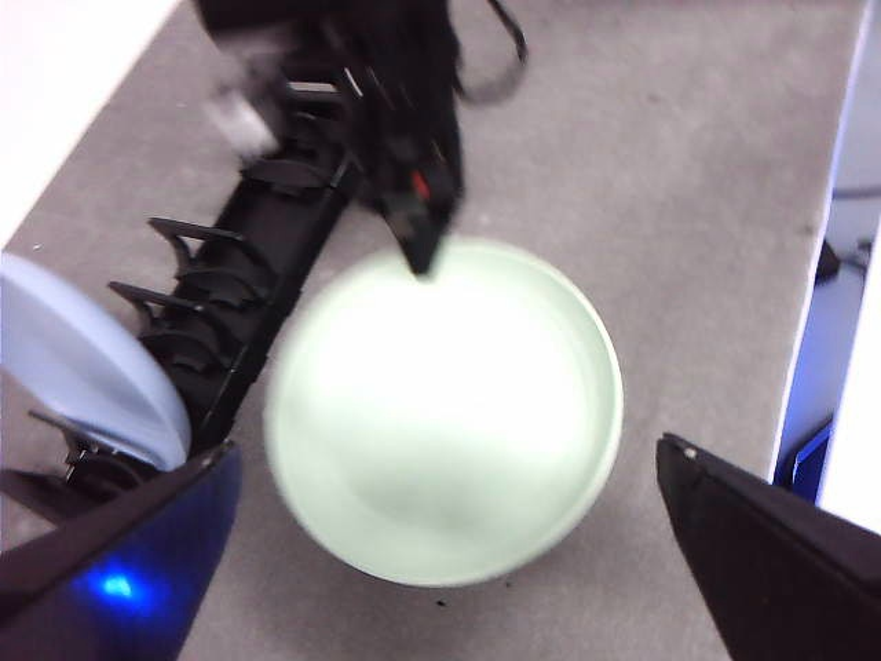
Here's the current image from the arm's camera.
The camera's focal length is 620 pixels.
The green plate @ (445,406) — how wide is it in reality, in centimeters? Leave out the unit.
18.6
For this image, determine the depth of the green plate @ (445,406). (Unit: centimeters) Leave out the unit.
35.3
